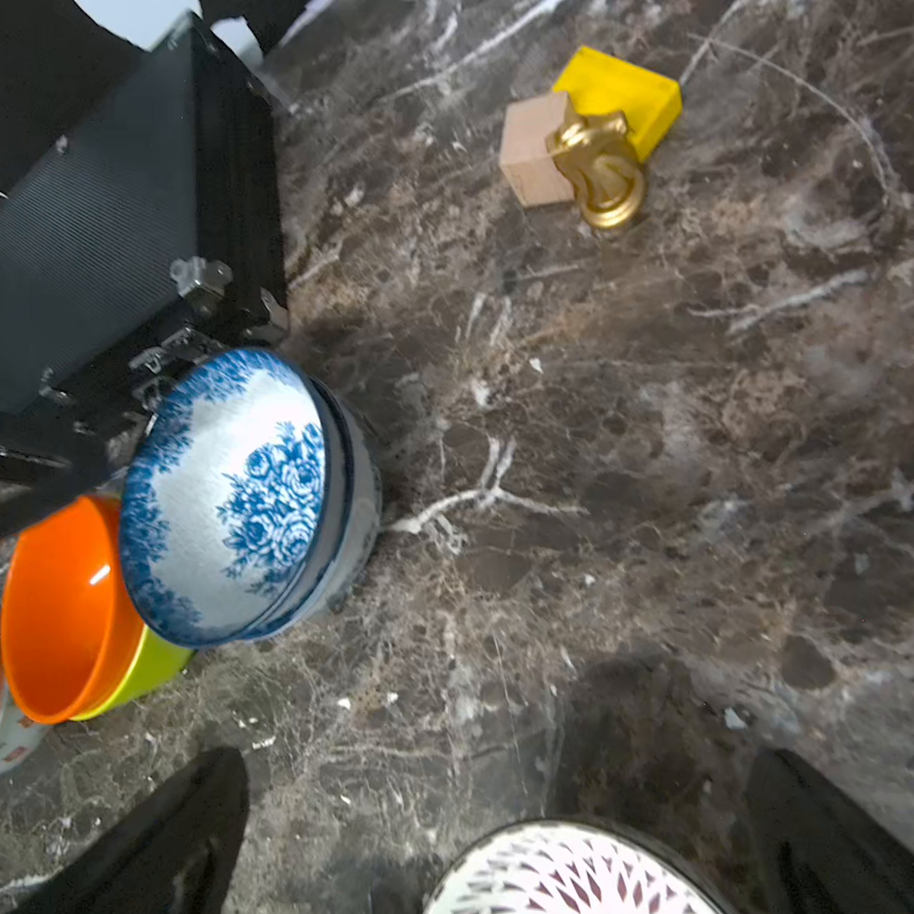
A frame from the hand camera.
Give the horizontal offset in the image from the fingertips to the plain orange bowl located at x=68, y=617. 245 millimetres to the left
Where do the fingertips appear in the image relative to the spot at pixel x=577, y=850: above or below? above
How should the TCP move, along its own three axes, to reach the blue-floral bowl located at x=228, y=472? 133 millimetres to the left, then 27 millimetres down, then 168 millimetres forward
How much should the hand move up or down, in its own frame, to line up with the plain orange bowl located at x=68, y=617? 114 millimetres down
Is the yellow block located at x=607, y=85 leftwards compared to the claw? no
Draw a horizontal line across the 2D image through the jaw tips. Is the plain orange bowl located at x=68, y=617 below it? no
